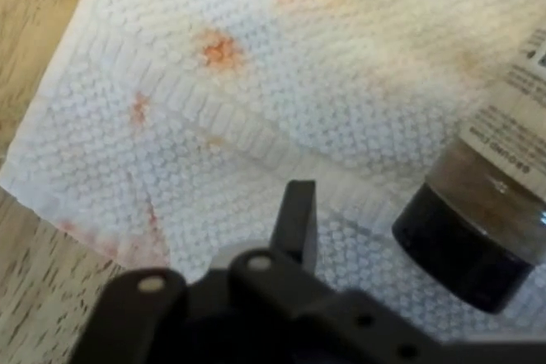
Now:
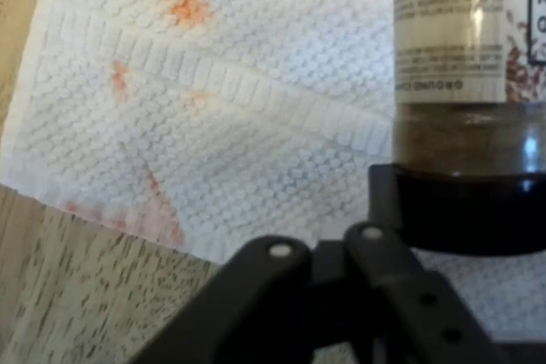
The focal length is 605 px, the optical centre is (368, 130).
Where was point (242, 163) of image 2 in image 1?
[244, 218]
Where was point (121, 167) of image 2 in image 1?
[124, 197]
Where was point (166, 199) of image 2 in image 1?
[161, 237]
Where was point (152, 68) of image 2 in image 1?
[174, 105]
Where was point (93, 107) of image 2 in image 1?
[108, 131]
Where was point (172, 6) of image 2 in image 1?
[206, 46]
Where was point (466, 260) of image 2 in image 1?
hidden
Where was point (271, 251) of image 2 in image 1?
on the gripper
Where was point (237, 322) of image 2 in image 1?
on the gripper
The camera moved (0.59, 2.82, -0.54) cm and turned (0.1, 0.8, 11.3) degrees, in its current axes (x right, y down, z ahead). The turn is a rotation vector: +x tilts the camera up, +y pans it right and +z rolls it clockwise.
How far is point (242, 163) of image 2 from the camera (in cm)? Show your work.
In image 1: (244, 218)
Lens distortion: small
With the camera's turn undone = (244, 218) rotated by (-0.1, -0.8, -11.3) degrees = (255, 243)
Shift in y = 243 - 163 = 80 px
Pixels from centre = 243 - 130 = 113 px
Depth = (focal length × move down - pixels from centre × move ahead) / shift = (605 × 2.82 - 113 × (-0.54)) / 80 = (1706.1 - (-61.02)) / 80 = 1767.12 / 80 = 22.1 cm
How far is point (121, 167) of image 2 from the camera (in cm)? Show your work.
In image 1: (124, 197)
Lens distortion: small
With the camera's turn undone = (124, 197) rotated by (-0.1, -0.8, -11.3) degrees = (132, 246)
Shift in y = 246 - 167 = 79 px
Pixels from centre = 246 - 130 = 116 px
Depth = (focal length × move down - pixels from centre × move ahead) / shift = (605 × 2.82 - 116 × (-0.54)) / 79 = (1706.1 - (-62.64)) / 79 = 1768.74 / 79 = 22.4 cm
